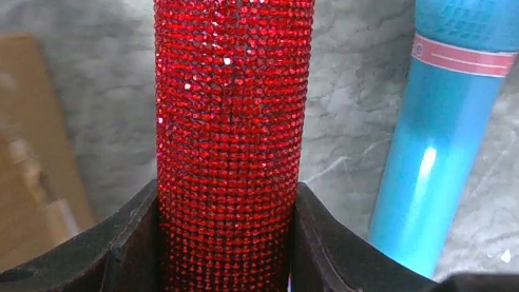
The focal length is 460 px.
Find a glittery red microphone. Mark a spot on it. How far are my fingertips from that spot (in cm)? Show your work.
Where the fingertips would meet: at (229, 190), depth ~ 14.9 cm
Glittery red microphone: at (234, 72), depth ~ 9.8 cm
Forward = object depth - fingertip depth = 9.8 - 14.9 = -5.1 cm
Right of the fingertips ~ 0.3 cm
Down from the fingertips ~ -3.2 cm
Distance = sqrt(forward**2 + right**2 + down**2) = sqrt((-5.1)**2 + 0.3**2 + (-3.2)**2) = 6.0 cm
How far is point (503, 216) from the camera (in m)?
0.22
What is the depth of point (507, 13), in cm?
15.2
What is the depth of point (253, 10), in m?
0.10
